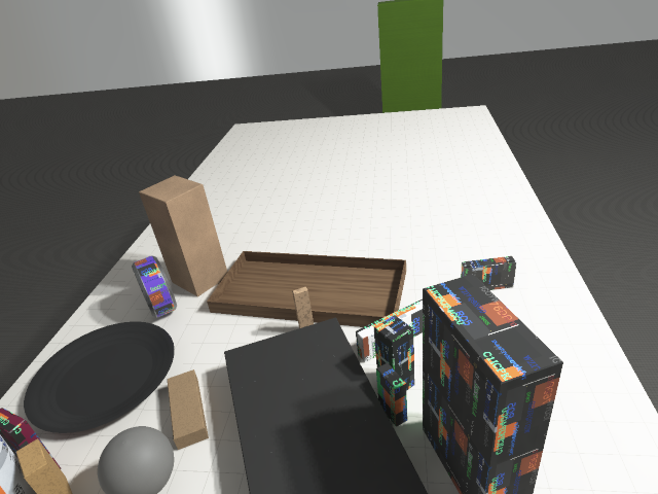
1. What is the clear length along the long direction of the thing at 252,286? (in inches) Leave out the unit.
10.3
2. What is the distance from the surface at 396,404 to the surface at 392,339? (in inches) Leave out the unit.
2.5
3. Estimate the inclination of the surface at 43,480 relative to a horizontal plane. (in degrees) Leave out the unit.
90
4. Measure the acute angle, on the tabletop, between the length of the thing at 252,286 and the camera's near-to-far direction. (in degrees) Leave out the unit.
71
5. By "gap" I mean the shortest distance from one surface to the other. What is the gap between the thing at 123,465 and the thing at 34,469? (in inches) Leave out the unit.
1.4
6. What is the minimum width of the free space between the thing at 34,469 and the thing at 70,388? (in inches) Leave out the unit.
1.7
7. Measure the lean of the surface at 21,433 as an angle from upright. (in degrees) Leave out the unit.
0
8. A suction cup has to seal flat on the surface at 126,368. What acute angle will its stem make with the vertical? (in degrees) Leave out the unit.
0
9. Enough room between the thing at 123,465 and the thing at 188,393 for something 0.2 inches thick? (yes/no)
yes
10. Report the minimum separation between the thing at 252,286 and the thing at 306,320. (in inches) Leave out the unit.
0.3
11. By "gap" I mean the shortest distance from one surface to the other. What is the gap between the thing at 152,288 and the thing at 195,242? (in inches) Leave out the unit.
0.7
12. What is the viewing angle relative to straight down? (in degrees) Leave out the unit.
57
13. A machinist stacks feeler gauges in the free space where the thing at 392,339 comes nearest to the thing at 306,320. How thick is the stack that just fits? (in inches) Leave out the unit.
4.8
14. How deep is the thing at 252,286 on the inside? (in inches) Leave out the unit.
0.7
